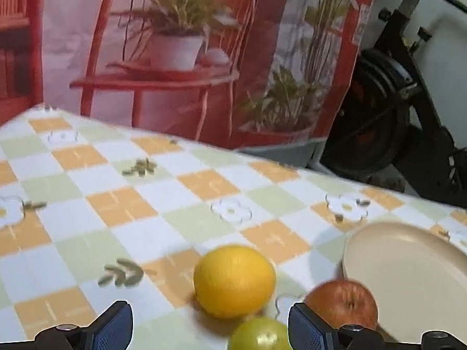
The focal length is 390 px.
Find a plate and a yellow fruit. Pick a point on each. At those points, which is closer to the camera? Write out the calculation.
Plate: at (425, 283), depth ≈ 35.7 cm
Yellow fruit: at (234, 281), depth ≈ 26.5 cm
Compare the depths: 26.5 < 35.7
Closer: yellow fruit
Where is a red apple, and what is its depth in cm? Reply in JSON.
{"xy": [344, 304], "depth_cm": 25.2}
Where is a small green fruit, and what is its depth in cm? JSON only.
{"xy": [261, 342], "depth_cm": 23.2}
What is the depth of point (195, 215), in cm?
39.3
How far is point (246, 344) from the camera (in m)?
0.234
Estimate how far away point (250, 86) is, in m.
1.046
